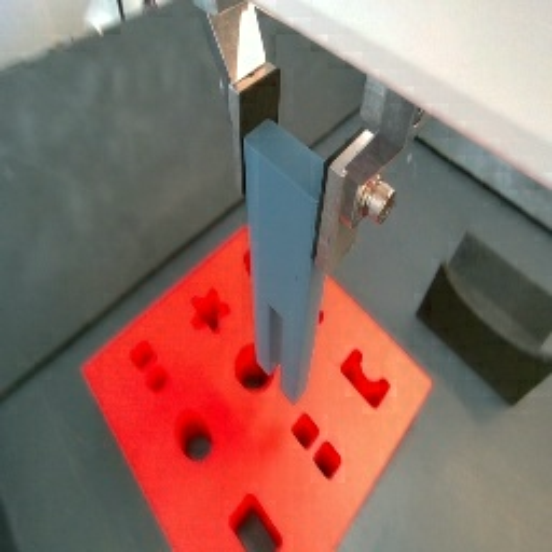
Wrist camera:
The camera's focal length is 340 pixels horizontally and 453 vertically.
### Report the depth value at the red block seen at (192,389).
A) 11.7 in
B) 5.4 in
A

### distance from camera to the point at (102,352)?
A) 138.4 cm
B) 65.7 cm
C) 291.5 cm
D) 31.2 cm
D

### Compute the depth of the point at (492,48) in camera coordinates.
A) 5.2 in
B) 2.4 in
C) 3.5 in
B

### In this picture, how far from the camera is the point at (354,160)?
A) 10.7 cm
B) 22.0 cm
A

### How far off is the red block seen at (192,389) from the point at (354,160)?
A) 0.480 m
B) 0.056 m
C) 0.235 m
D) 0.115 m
C

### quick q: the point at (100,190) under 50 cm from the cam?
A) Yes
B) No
A

